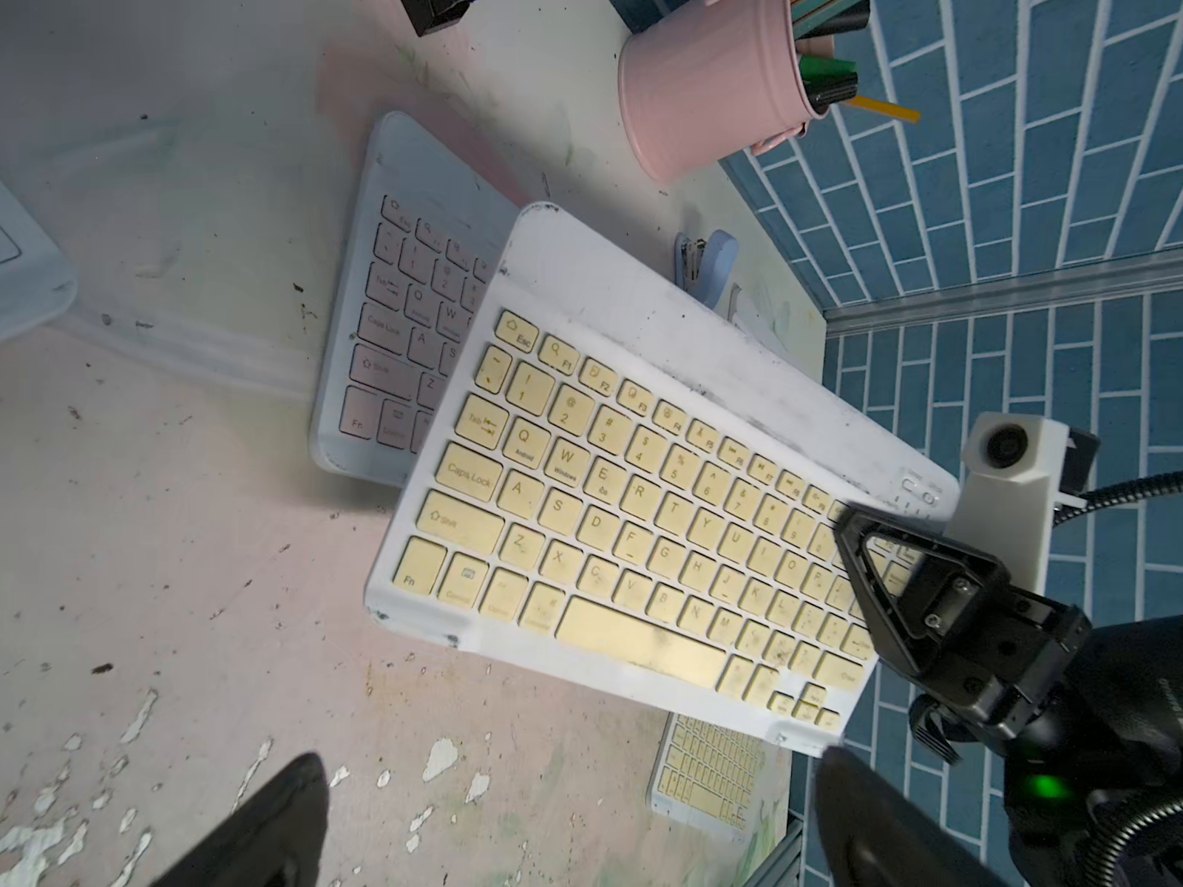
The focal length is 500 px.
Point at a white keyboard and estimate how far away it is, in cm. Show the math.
Position in the image: (432, 223)
Edges: (376, 481), (448, 150)
Apparent span = √((448 − 376)² + (481 − 150)²) = 339 px
Real span ≈ 15.4 cm
Depth = focal length × real span ÷ apparent span = 500 × 15.4 ÷ 339 = 22.7 cm
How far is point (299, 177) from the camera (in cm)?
19.5
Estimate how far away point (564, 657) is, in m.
0.194
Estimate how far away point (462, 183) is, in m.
0.248
